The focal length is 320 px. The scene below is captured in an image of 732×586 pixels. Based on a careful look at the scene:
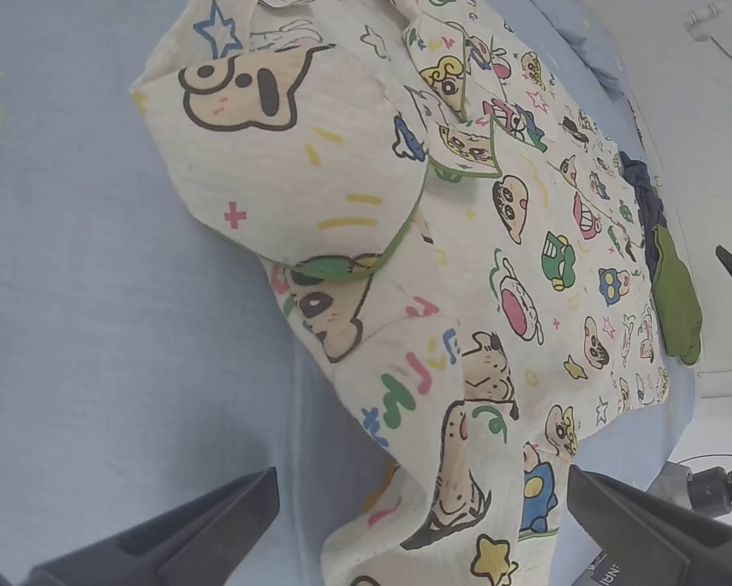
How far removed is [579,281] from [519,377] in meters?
0.14

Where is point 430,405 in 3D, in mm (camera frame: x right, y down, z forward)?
(16, 29, 78)

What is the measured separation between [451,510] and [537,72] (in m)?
0.44

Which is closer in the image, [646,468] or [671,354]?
[646,468]

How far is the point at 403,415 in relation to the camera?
0.08m

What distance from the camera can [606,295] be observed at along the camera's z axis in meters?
0.27

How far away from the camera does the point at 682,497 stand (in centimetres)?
26.6

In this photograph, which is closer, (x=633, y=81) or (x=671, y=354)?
(x=671, y=354)

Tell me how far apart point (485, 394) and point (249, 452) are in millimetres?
97

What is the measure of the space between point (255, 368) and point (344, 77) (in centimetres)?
9.7

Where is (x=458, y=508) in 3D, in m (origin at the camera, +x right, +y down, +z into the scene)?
(0.029, 0.073, 0.089)

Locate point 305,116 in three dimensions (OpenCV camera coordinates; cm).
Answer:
(-1.9, -5.3, 9.0)

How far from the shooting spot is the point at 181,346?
0.09 metres

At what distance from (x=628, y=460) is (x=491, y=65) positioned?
1.422 ft

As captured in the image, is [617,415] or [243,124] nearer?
[243,124]

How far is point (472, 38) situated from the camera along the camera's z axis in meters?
0.23

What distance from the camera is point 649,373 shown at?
30.6cm

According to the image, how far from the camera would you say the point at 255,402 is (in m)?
0.10

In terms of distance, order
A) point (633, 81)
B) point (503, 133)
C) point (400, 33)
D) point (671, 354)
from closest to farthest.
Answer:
point (400, 33) < point (503, 133) < point (671, 354) < point (633, 81)

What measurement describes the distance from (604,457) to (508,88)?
1.149 ft

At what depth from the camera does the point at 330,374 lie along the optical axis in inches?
3.55

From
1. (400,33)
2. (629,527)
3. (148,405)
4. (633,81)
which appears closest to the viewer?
(629,527)

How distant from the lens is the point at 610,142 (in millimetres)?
429
